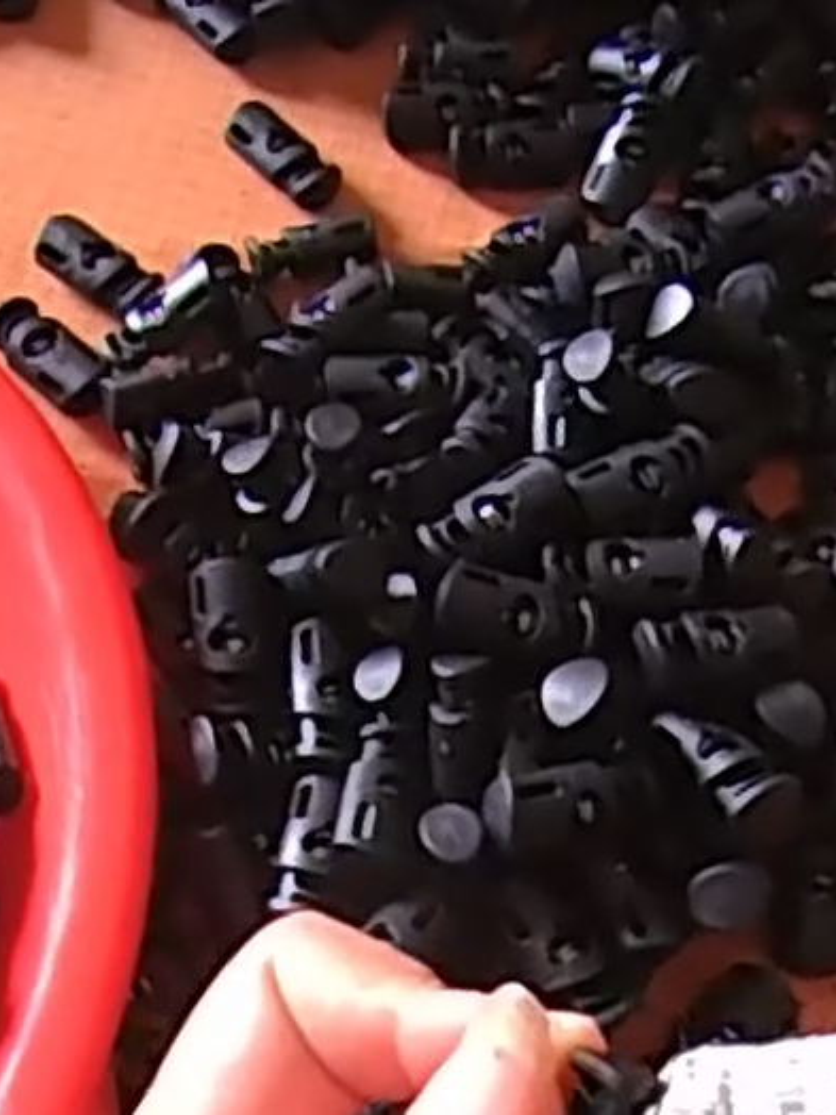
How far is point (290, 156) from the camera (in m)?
0.339
